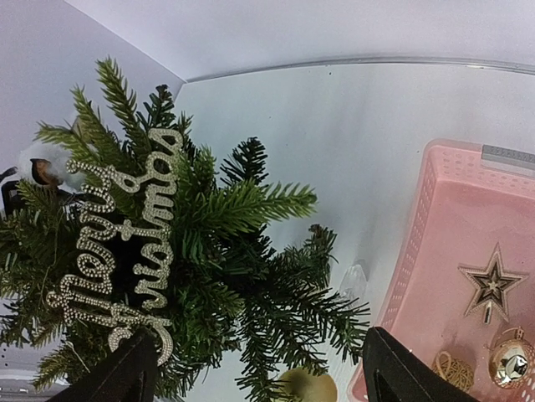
As seen in the frame, on which horizontal side of the fingertips is the twine ball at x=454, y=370?
right
Going by the picture alone, is the twine ball up or down from the pink basket at x=471, y=207? One word.
down
Is the pink basket at x=471, y=207 located left or right of the gripper in the camera view?
right
